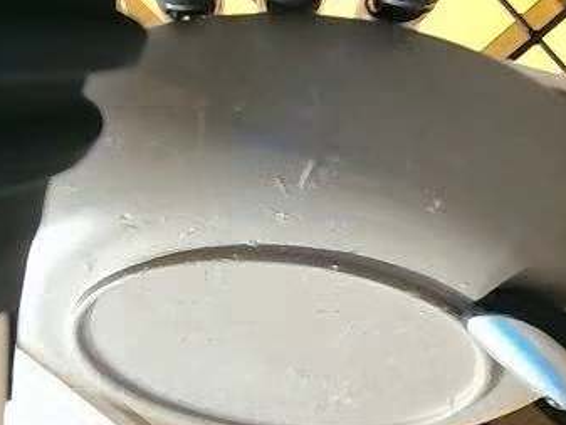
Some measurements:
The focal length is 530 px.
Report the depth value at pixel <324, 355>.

around 15.7 centimetres

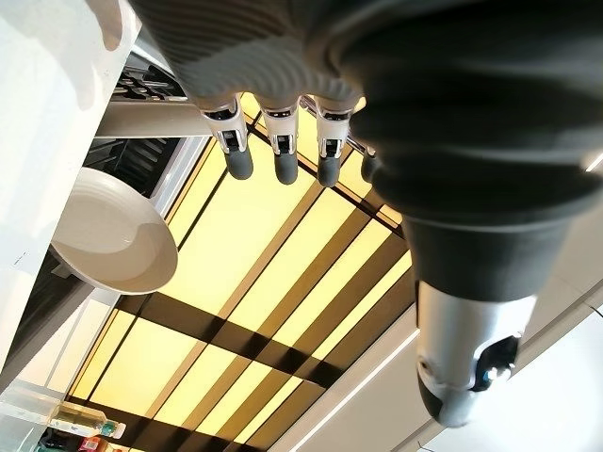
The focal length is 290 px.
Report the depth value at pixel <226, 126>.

around 12.9 centimetres

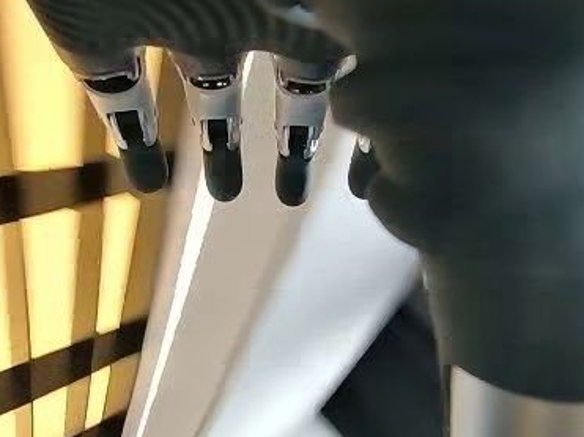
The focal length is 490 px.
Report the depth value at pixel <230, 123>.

around 16.6 centimetres

